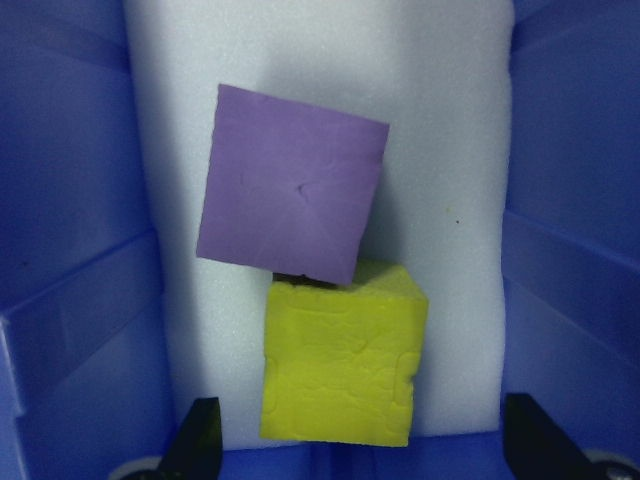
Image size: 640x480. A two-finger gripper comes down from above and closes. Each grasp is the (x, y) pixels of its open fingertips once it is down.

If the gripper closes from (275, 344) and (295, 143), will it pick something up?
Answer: No

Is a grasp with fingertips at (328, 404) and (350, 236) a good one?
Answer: No

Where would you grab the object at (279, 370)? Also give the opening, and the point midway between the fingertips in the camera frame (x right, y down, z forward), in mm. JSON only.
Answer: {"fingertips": [[181, 250], [388, 245]], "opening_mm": 87, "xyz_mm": [-16, 3, 194]}

